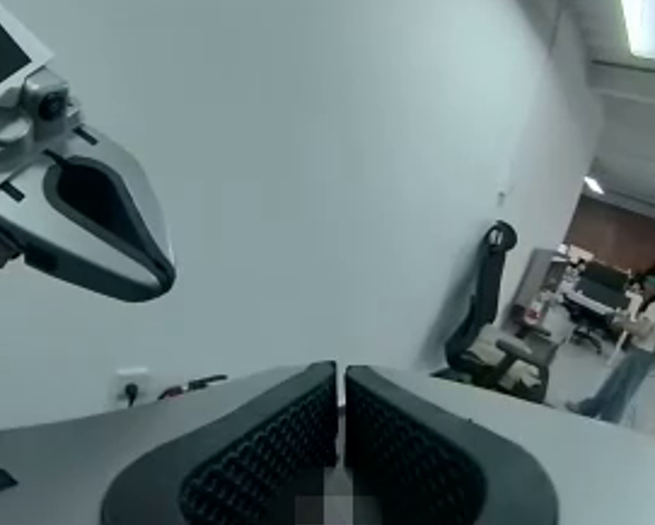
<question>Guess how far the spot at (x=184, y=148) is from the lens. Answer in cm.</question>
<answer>Approx. 79.8 centimeters</answer>
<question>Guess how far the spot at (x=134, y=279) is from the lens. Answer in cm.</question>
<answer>Approx. 18.6 centimeters</answer>
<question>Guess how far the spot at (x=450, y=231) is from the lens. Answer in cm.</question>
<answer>Approx. 169.6 centimeters</answer>
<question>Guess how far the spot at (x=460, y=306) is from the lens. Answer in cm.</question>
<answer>Approx. 216.1 centimeters</answer>
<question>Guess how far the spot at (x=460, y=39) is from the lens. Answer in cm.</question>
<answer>Approx. 117.2 centimeters</answer>
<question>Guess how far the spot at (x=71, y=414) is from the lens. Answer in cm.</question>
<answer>Approx. 92.3 centimeters</answer>
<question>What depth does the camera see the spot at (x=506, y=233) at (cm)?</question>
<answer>Approx. 191.1 centimeters</answer>
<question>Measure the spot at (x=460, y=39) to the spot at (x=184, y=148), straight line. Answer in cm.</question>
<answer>Approx. 109.3 centimeters</answer>
